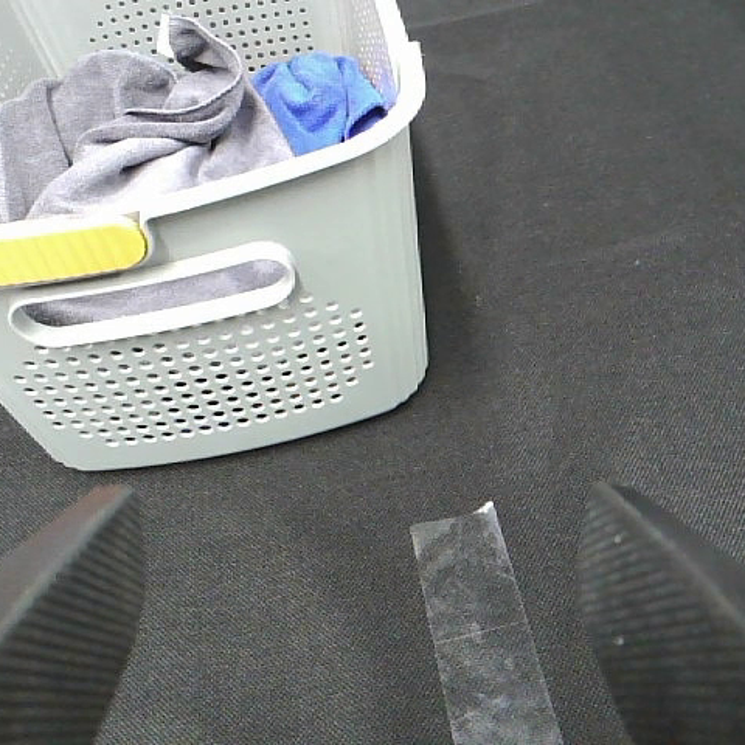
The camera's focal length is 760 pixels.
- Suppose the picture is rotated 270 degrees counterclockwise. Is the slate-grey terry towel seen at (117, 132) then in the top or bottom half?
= top
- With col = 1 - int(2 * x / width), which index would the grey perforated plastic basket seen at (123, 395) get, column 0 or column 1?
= column 1
